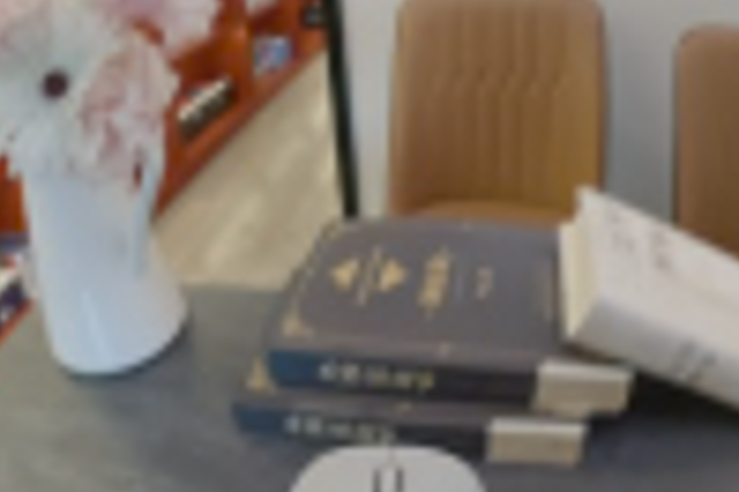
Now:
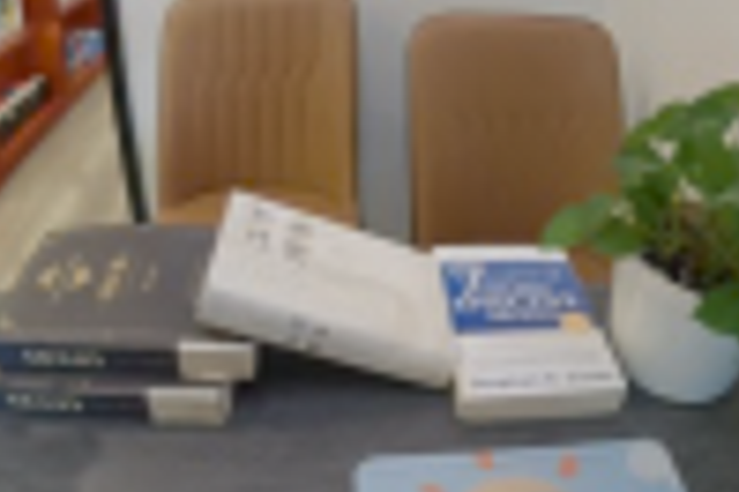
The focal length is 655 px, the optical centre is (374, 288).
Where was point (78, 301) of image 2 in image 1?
[391, 307]
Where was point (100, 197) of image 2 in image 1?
[285, 207]
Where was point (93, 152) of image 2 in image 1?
[279, 160]
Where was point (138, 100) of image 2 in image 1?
[360, 101]
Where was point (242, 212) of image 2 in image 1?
[598, 217]
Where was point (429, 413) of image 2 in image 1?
out of view
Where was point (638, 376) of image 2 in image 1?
out of view
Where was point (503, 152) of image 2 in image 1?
out of view
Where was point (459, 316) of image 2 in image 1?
out of view
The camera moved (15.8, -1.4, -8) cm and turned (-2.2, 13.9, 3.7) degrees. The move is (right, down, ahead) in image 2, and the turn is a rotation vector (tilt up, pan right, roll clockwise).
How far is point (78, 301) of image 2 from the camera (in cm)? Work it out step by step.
Match in image 1: (391, 307)
Lens distortion: too large to triangulate
Estimated depth ≈ 52.0 cm
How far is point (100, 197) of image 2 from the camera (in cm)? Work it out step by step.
Match in image 1: (285, 207)
Lens distortion: too large to triangulate
Estimated depth ≈ 242.8 cm
